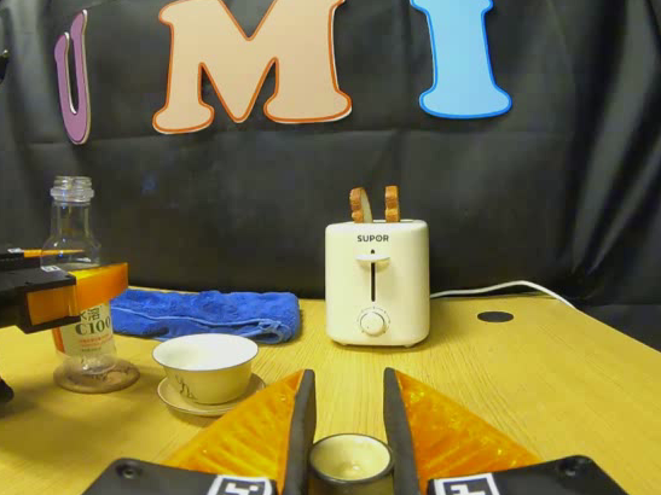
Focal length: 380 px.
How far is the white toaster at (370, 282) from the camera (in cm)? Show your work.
True size ~ 12.4 cm
Edge pixels: (325, 282), (428, 282)
Apparent size = 428 - 325 = 103 px
Distance from the camera = focal length * true size / apparent size = 380 * 12.4 / 103 = 45.7 cm
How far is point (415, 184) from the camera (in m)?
0.66
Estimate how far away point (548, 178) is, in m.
0.62
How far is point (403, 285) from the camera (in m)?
0.43
